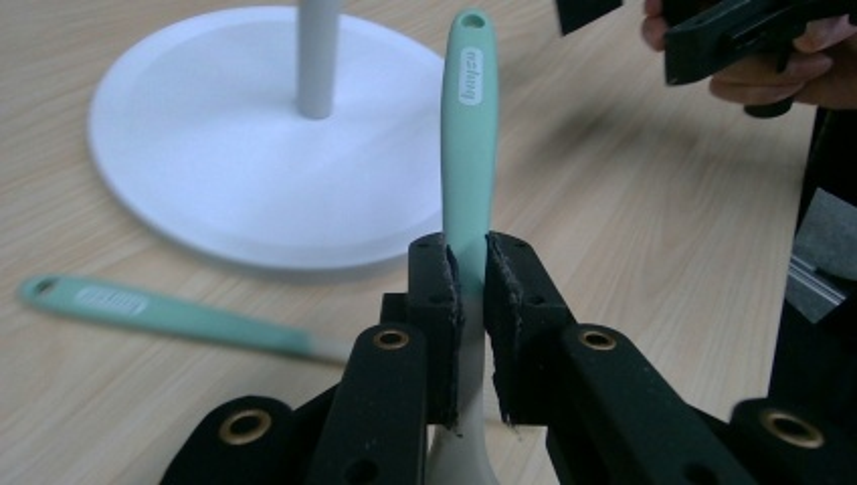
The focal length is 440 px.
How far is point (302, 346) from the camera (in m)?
0.170
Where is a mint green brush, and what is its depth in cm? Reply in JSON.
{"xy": [87, 298], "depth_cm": 16.1}
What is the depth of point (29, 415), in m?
0.143
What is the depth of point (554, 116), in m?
0.310
